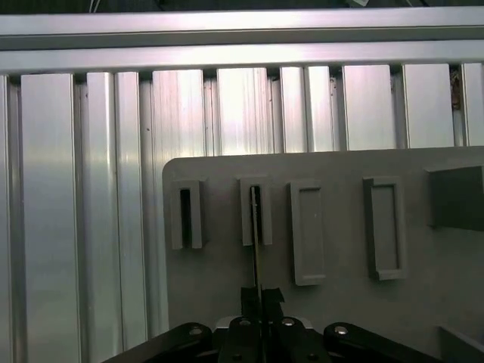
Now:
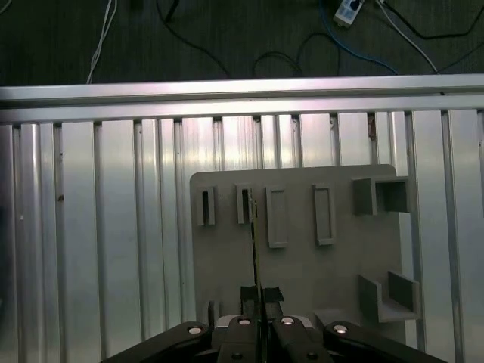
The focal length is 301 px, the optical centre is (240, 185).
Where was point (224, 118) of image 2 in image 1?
[220, 71]
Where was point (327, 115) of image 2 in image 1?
[385, 67]
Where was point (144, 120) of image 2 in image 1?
[90, 74]
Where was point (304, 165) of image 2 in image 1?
[349, 147]
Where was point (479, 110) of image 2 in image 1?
out of view
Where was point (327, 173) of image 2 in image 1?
[389, 160]
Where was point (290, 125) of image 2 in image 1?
[327, 84]
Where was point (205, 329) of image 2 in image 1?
on the gripper
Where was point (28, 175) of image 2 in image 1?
out of view
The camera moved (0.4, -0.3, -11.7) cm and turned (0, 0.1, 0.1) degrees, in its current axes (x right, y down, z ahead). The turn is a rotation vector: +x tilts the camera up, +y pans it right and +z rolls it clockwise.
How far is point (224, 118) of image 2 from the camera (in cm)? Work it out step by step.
Same point in image 1: (220, 71)
Lens distortion: small
Corrected for the turn = (220, 71) rotated by (0, -0.1, -0.1) degrees = (219, 71)
Shift in y = 71 − 118 = -47 px
Pixels from centre = 71 − 185 = -114 px
Depth = (focal length × move down − pixels from centre × move ahead) ÷ shift = (301 × (-0.3) − (-114) × (-11.7)) ÷ (-47) = (-90.3 − 1333.8) ÷ (-47) = -1424.1 ÷ (-47) = 30.3 cm
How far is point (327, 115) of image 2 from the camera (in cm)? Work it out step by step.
Same point in image 1: (385, 67)
Lens distortion: small
Corrected for the turn = (385, 67) rotated by (0, -0.1, -0.1) degrees = (384, 67)
Shift in x = 384 − 327 = 57 px
Pixels from centre = 384 − 240 = 144 px
Depth = (focal length × move right − pixels from centre × move ahead) ÷ shift = (301 × 0.4 − 144 × (-11.7)) ÷ 57 = (120.4 − (-1684.8)) ÷ 57 = 1805.2 ÷ 57 = 31.7 cm
